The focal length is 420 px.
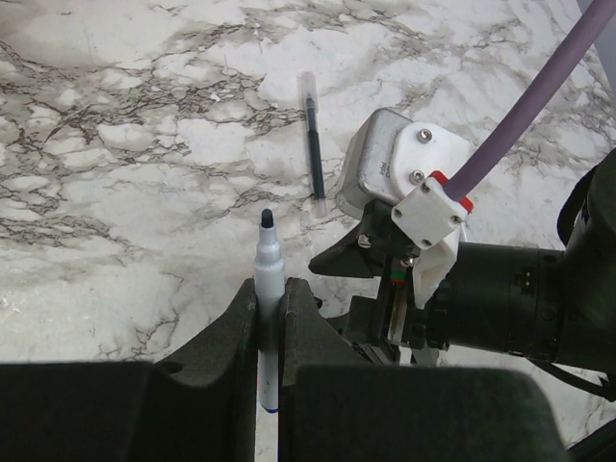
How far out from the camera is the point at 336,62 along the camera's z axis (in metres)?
0.426

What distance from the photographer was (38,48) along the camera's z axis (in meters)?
0.301

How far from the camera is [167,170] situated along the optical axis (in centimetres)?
32.1

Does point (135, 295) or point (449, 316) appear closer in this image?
point (449, 316)

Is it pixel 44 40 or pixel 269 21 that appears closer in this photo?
pixel 44 40

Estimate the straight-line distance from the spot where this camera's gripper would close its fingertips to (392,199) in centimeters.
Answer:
5.3

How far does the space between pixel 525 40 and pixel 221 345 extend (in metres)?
0.662

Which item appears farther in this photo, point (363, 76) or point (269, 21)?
point (363, 76)

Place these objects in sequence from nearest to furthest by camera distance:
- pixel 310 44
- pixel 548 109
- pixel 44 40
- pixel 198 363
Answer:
pixel 198 363 → pixel 44 40 → pixel 310 44 → pixel 548 109

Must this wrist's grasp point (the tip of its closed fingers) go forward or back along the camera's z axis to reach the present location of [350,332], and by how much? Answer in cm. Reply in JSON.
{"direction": "forward", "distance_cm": 4.3}

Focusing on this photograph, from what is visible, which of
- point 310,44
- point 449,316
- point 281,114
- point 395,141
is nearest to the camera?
point 395,141

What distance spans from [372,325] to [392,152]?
0.078m

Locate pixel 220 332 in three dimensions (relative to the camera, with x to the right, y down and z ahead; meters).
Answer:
(-0.020, 0.023, 0.093)

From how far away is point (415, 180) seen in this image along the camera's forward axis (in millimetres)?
153

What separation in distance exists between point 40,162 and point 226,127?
14.2 centimetres

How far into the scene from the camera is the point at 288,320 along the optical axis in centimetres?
10.1

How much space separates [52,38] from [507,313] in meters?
0.358

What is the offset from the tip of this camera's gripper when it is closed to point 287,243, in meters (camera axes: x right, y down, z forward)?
(-0.006, -0.009, 0.201)

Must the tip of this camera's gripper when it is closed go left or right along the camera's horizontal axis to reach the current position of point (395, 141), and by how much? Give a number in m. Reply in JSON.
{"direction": "right", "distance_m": 0.044}

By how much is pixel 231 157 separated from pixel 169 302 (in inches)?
5.07

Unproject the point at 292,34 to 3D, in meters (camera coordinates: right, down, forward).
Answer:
(-0.016, -0.193, 0.410)

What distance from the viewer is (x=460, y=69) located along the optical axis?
0.510m

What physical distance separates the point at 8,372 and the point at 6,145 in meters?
0.312

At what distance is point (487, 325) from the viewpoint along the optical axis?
0.664 feet

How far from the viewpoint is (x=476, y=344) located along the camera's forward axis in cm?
21.0

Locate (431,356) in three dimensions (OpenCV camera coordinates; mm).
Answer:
(64, 66, 219)

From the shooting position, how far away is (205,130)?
13.53 inches
